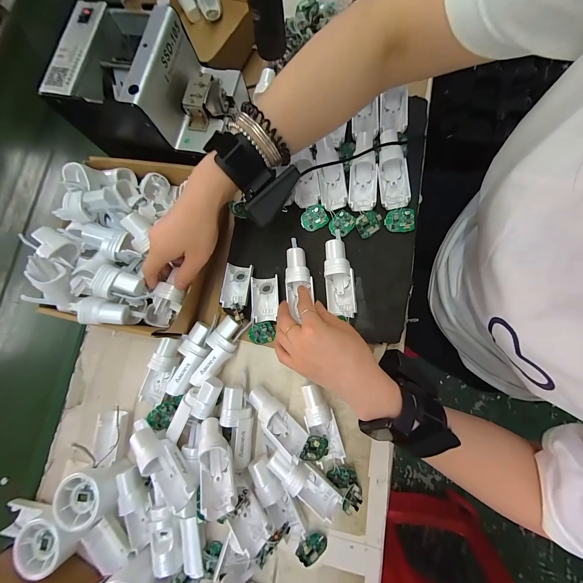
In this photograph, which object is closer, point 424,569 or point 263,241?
point 263,241

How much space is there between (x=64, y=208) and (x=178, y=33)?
236 mm

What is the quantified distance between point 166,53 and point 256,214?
205 mm

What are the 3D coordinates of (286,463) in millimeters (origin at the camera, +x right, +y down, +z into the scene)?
(-5, 191, 295)

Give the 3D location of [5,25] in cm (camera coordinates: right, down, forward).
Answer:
(-62.7, -58.4, 58.4)

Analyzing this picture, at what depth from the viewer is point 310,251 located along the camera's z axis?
0.36 m

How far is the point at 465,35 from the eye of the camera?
195mm

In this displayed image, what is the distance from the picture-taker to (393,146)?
32.0 centimetres

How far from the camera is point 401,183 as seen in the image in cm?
33.9

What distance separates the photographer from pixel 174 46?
29.7 centimetres

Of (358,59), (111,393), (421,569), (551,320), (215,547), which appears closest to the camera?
(551,320)

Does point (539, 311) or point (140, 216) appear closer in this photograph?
point (539, 311)

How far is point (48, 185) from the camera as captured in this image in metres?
0.48

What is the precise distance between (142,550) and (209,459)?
148 mm

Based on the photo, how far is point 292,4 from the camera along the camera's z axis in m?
0.45

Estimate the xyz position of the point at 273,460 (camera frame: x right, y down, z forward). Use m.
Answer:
(-0.019, 0.186, 0.293)

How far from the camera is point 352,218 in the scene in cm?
34.7

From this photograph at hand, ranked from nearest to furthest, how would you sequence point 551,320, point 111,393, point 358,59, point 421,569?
point 551,320 → point 358,59 → point 111,393 → point 421,569

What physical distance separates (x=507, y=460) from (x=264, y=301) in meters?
0.30

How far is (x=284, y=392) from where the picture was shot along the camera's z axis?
343mm

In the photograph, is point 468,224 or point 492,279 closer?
point 492,279

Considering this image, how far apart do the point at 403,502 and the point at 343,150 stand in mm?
954

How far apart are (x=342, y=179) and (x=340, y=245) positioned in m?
0.10
